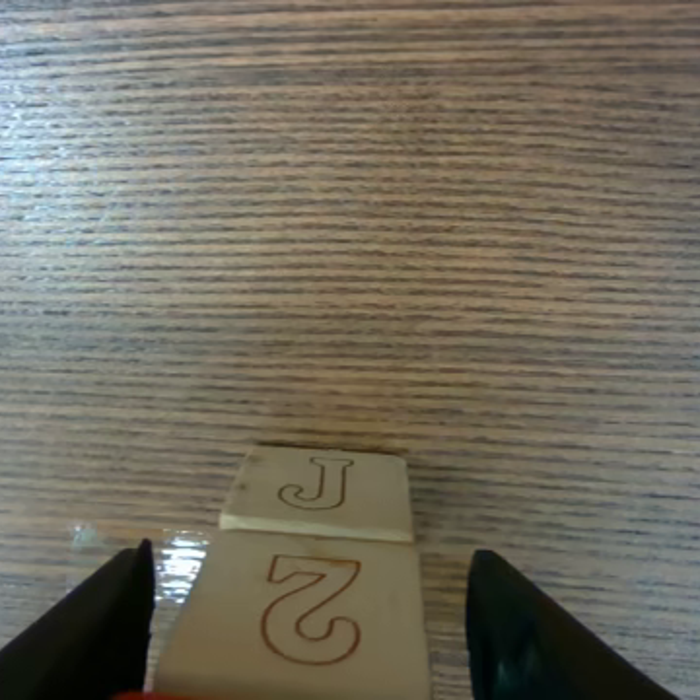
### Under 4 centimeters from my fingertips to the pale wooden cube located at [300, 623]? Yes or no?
yes

